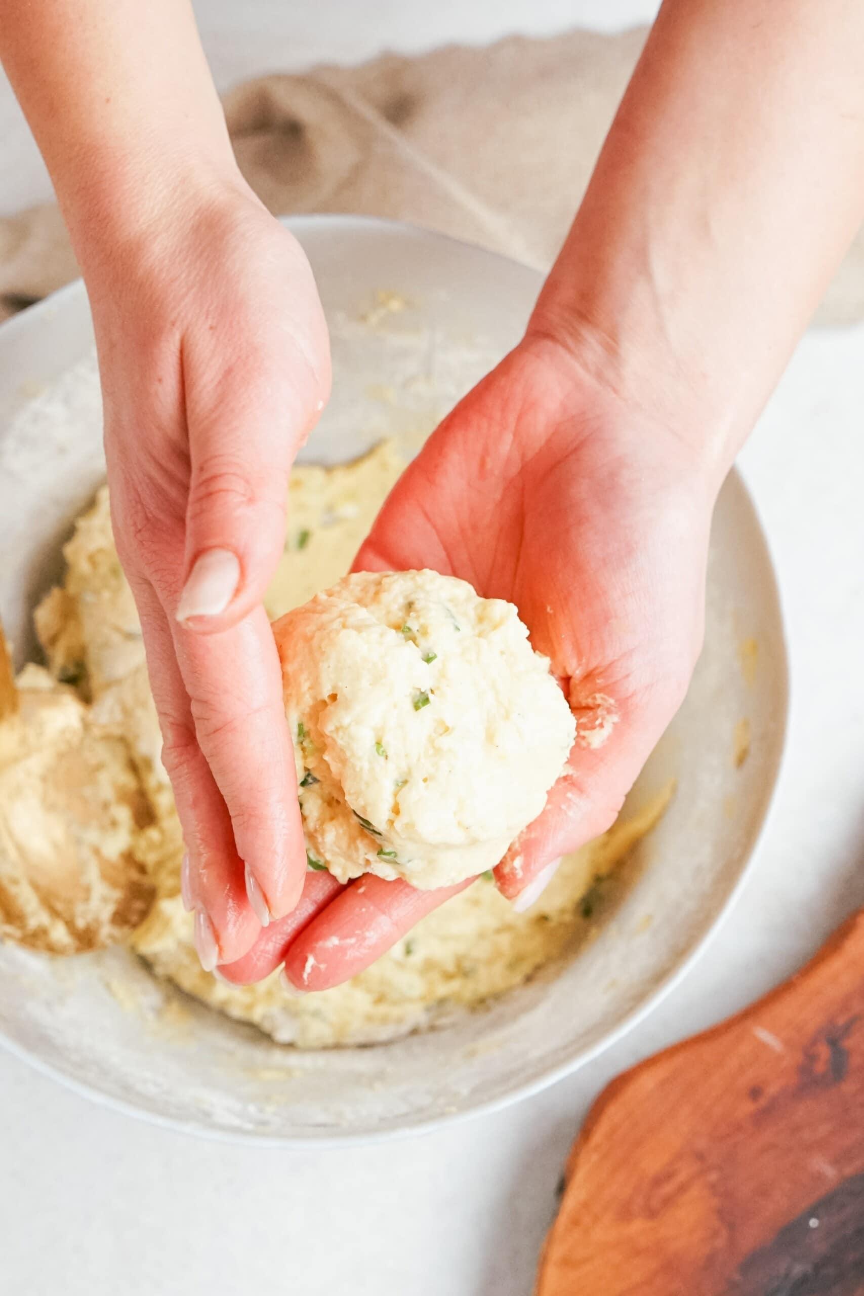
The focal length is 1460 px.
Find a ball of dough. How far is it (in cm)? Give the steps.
Position in the image: (416, 727)
Edges: (380, 574), (455, 880)
Apparent span = sqrt((455 - 380)^2 + (880 - 574)^2) = 315 px
Physical span ≈ 7.3 cm
Depth = focal length * physical span / apparent span = 1460 * 7.3 / 315 = 33.8 cm
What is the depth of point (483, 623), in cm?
34.7
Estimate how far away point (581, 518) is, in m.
0.369
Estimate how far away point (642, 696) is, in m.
0.371
